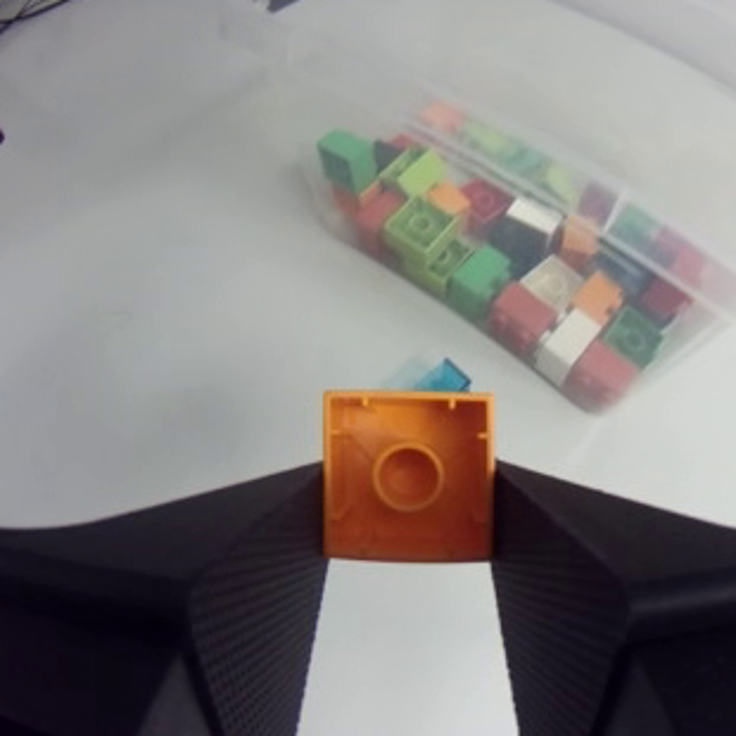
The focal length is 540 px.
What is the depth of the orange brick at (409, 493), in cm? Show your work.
True size ≈ 3.1 cm
Endpoints: (409, 392), (409, 561)
Size in pixels = 561 − 392 = 169 px
Distance = focal length × true size ÷ size in pixels = 540 × 3.1 ÷ 169 = 9.9 cm
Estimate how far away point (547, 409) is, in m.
0.302
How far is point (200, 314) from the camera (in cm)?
33.4
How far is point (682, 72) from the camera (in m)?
0.254
